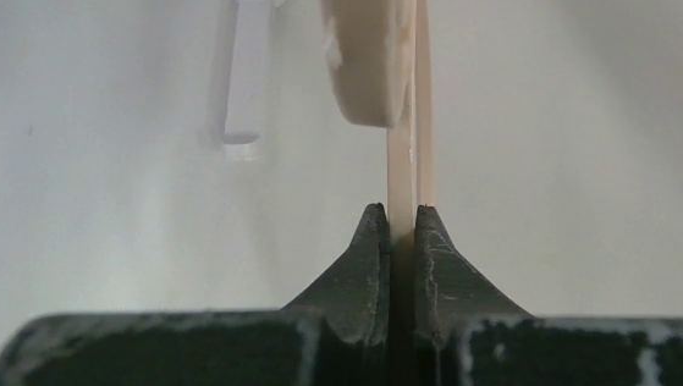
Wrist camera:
Input: Work out how far point (x=313, y=266) is from the camera's viewpoint.
A: 236 mm
B: 418 mm
Output: B
Input: Let me check the distance from point (x=446, y=50) to point (x=626, y=337).
A: 784 mm
B: 271 mm
C: 160 mm
D: 461 mm
Output: D
Input: How far is point (x=475, y=264) from point (x=313, y=266)?
A: 126 mm
B: 205 mm
Output: A
Input: Report the depth value at point (x=475, y=264).
A: 242 mm
B: 404 mm
Output: B
Input: Estimate the true distance between point (x=37, y=130) and point (x=7, y=193).
A: 27 mm
B: 58 mm
Output: B
Input: Give me the range from the camera to point (x=7, y=193).
A: 195 mm
B: 721 mm
C: 301 mm
D: 466 mm
Output: D
